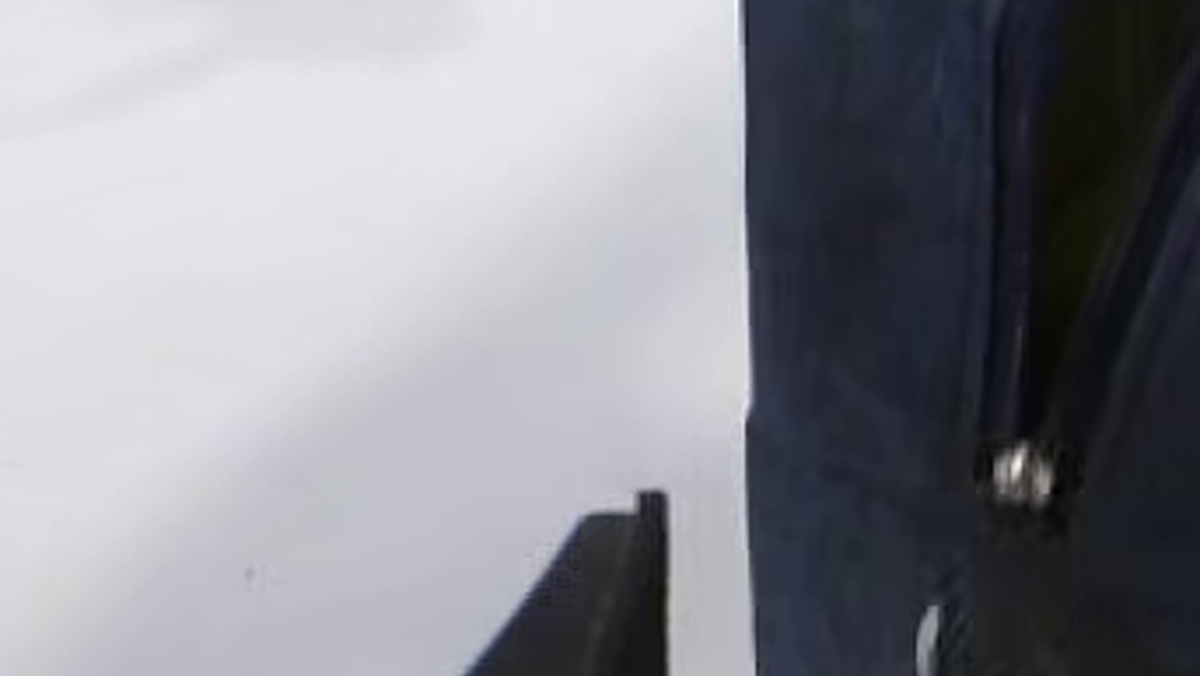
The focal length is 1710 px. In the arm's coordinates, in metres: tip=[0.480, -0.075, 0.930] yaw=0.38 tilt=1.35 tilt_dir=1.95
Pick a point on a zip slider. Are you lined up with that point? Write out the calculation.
Zip slider: at (1023, 478)
Going straight down, the gripper lands: below the image
Gap right in the image ~ 0.026 m
Gap up in the image ~ 0.057 m
Image right, in the arm's axes = (cos(yaw), sin(yaw)) = (cos(0.38), sin(0.38)) = (0.929, 0.371)
Image up, in the arm's axes = (-sin(yaw), cos(yaw)) = (-0.371, 0.929)
Move = gap right * image right + gap up * image up = 0.026 * (0.929, 0.371) + 0.057 * (-0.371, 0.929) = (0.003, 0.063) m
Target = tip + move = (0.480, -0.075) + (0.003, 0.063) = (0.483, -0.012) m
Length of the move = sqrt(0.003**2 + 0.063**2) = 0.063 m
Lined up (within 0.02 m)? 0.063 >= 0.02, so no
